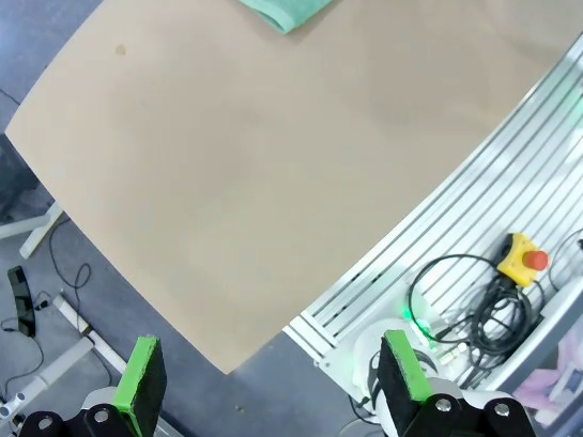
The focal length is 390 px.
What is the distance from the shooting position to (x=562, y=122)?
2.168 ft

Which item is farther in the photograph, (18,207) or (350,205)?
(18,207)

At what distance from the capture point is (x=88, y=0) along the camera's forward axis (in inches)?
53.39

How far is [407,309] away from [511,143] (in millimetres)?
388

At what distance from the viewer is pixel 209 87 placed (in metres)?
0.544

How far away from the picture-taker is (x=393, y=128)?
1.780ft

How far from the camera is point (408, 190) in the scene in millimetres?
553

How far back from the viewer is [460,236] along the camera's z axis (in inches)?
27.45

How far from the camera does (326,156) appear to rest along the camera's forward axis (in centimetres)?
55.1

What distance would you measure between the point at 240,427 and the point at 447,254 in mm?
1372

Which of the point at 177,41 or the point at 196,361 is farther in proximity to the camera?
the point at 196,361

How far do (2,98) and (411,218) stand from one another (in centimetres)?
184.4

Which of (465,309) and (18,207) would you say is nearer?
(465,309)

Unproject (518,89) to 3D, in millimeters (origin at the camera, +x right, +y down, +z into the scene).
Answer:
(364, -210, 526)

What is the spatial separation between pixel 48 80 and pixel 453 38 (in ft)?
2.181

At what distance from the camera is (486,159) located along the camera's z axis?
67.7cm

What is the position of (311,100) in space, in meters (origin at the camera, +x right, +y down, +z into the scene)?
(0.030, -0.169, 0.542)
